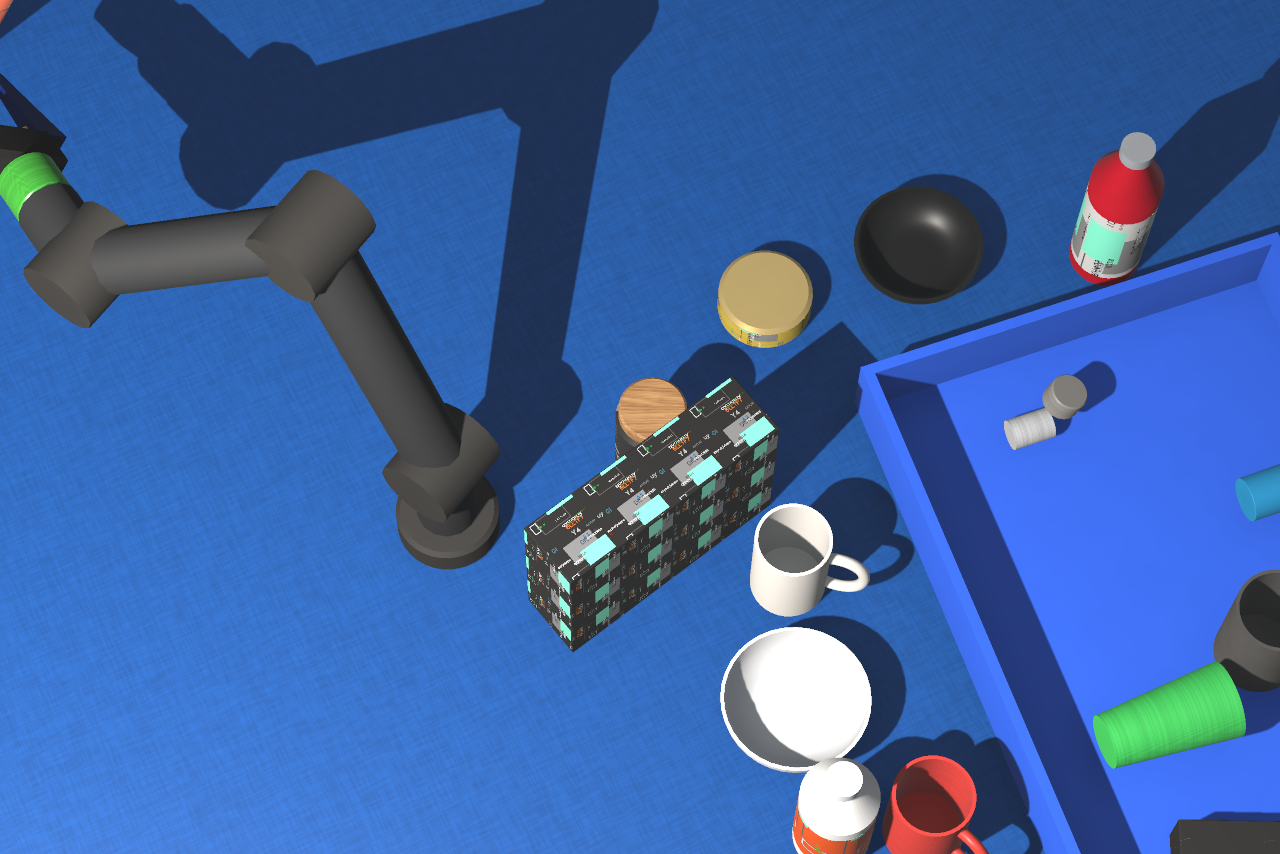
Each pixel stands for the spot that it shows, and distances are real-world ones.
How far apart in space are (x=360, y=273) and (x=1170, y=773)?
0.82 meters

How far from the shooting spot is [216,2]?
2.93 m

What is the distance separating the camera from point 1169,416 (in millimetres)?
2759

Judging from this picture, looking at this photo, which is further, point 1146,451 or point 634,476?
point 1146,451

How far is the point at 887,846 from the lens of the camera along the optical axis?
2597mm

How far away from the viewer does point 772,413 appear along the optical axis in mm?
2759

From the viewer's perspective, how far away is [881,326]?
2795 mm

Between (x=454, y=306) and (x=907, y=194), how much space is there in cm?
42.6

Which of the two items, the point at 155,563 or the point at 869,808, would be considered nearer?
the point at 869,808

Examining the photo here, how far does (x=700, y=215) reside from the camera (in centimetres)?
284.0

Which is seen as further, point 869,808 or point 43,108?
point 43,108

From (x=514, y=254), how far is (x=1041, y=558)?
1.818 feet

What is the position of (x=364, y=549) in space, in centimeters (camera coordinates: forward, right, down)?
(270.3, -24.2, 10.7)

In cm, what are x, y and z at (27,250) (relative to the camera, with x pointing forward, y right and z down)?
(281.8, -56.0, -16.1)

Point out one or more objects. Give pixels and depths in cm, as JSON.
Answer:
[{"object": "can", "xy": [765, 299], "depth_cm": 276.6}, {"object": "box", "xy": [651, 513], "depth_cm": 253.7}]

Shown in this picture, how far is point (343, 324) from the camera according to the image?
2397 mm

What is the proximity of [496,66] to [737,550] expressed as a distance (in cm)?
53.6

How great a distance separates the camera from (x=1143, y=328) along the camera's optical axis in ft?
9.17
